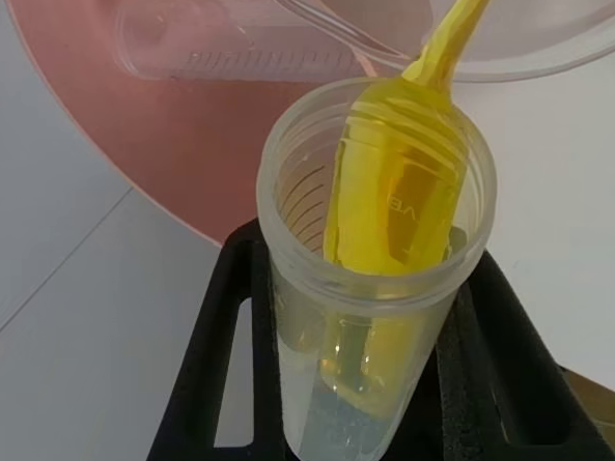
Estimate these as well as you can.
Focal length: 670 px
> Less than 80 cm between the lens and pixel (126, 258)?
yep
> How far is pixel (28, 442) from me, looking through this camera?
41.6 cm
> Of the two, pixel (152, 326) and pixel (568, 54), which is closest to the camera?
pixel (568, 54)
